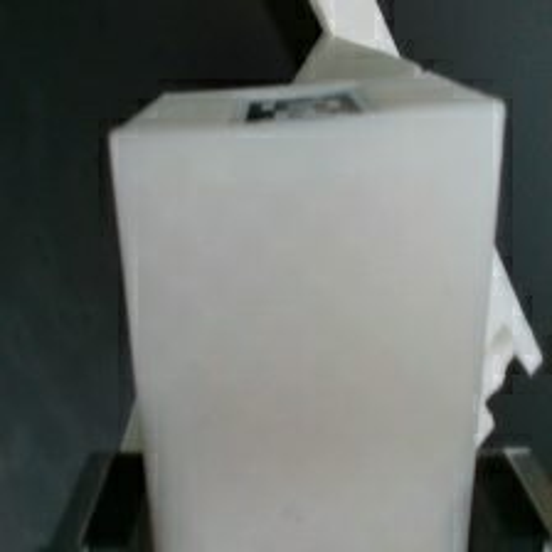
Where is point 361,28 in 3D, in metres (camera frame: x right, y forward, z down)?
(0.038, 0.184, -0.065)

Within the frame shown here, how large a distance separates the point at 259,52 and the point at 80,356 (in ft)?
0.499

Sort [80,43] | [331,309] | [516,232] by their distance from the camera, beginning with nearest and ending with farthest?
[331,309], [80,43], [516,232]

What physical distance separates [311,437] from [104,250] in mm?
197

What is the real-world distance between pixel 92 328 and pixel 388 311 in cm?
22.0

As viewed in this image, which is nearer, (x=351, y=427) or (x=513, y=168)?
(x=351, y=427)

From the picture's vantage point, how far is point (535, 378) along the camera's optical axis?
25.7cm

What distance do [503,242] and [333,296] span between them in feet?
0.709

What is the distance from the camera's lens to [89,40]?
211mm

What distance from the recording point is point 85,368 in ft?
0.803

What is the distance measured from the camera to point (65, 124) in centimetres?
21.8

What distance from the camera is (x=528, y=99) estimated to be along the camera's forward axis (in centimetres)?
22.4

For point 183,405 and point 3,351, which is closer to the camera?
point 183,405

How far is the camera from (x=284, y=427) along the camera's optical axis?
0.070 metres

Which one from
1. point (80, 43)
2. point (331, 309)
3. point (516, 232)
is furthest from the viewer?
point (516, 232)

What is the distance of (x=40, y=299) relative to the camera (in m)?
0.235

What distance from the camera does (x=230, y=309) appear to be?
66mm

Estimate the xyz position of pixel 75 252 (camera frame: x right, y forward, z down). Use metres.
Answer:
(-0.121, 0.231, -0.006)

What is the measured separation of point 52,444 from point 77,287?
6.6cm

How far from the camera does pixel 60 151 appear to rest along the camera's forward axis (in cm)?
22.1

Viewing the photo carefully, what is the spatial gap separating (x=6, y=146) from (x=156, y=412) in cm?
20.6

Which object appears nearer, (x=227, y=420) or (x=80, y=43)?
(x=227, y=420)

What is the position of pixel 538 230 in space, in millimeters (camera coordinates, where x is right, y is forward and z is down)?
(158, 239, -14)
